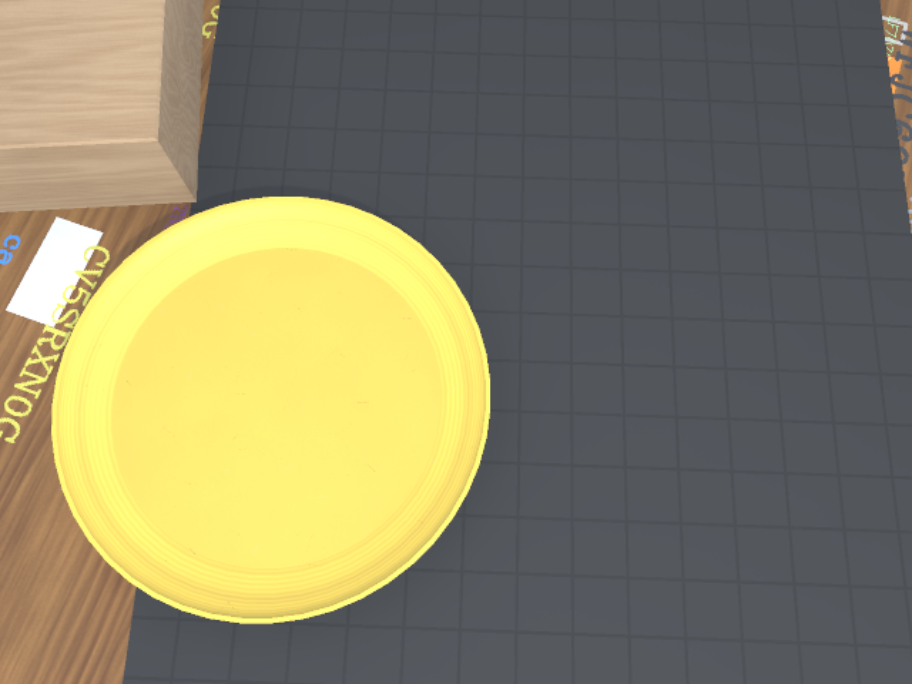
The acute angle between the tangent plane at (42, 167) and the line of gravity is 0 deg.
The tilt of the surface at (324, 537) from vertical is 90 deg.
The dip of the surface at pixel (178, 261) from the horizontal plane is 24 deg.
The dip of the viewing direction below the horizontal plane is 73 deg.
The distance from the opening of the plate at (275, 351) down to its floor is 0.8 cm.
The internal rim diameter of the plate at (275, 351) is 13.4 cm.
